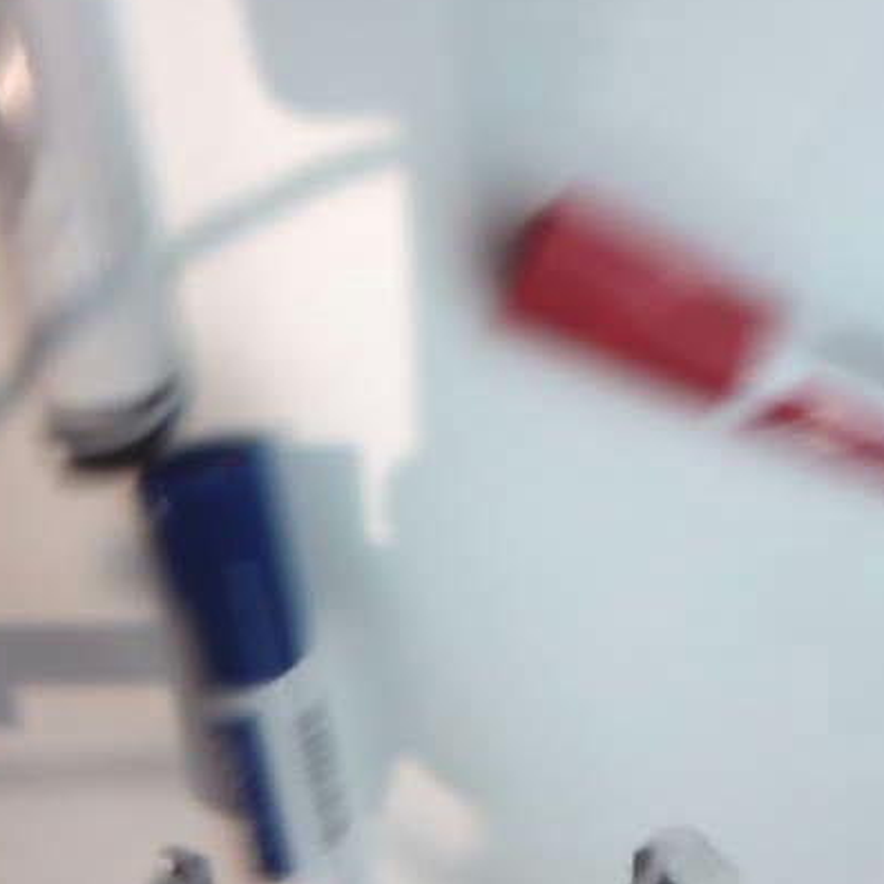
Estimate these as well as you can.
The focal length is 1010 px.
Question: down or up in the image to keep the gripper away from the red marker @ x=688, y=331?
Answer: down

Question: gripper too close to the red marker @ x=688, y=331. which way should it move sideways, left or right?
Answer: left

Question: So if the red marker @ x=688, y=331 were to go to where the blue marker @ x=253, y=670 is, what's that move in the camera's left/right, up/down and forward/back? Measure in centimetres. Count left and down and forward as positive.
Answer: [5.8, 4.5, 2.2]

